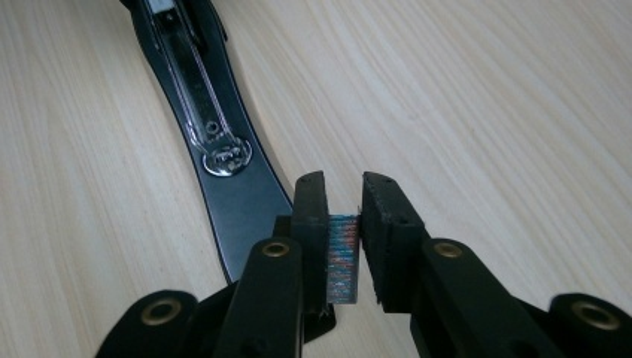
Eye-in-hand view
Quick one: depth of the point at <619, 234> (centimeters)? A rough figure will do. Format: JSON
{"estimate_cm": 19}
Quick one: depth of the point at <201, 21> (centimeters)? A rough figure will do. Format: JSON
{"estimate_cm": 20}
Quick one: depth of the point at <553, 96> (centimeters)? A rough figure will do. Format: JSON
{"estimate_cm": 21}
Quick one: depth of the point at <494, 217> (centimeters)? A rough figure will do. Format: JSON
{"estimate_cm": 19}
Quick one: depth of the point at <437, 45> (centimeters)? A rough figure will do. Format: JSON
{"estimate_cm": 22}
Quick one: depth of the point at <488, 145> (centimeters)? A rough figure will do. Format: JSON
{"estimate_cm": 20}
